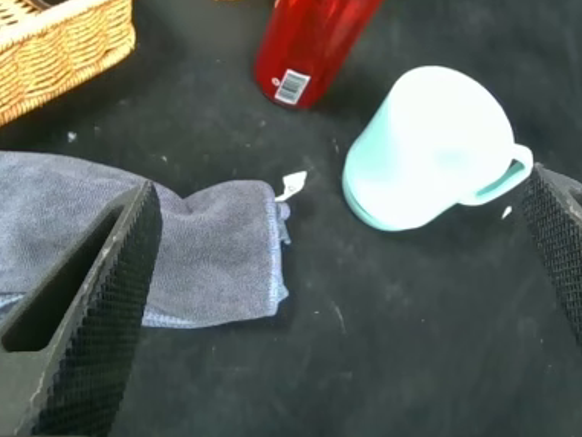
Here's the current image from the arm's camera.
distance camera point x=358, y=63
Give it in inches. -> about 16 in
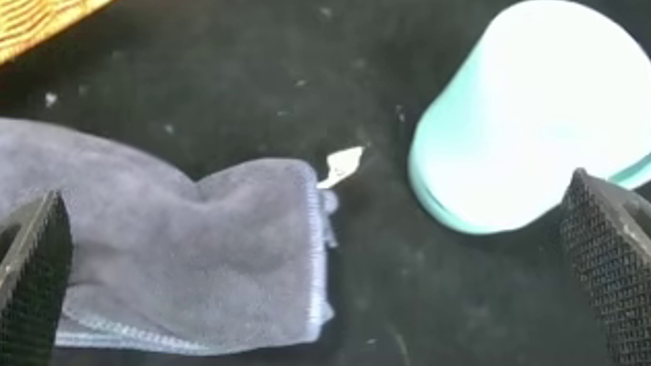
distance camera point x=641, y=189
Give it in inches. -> about 15 in
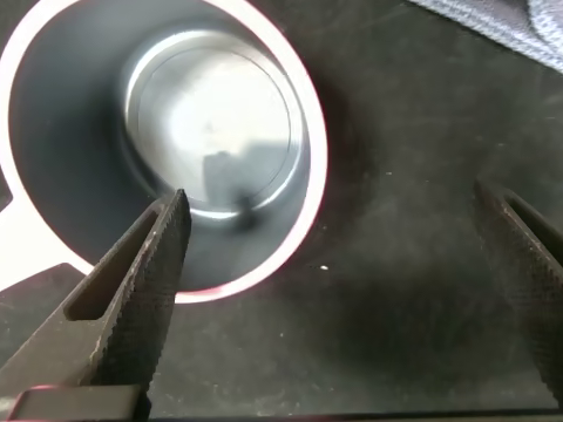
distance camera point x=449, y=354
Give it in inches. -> about 6 in
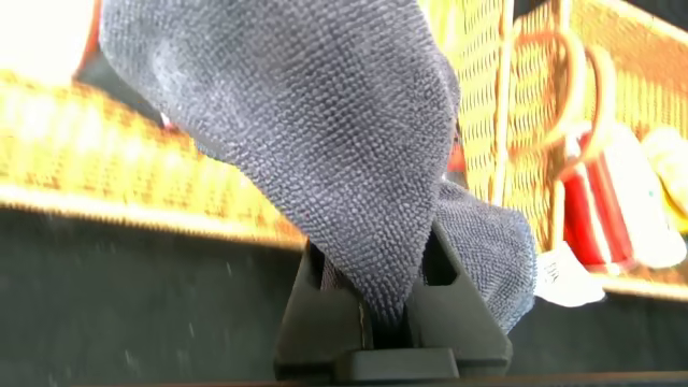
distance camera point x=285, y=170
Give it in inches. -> about 3 in
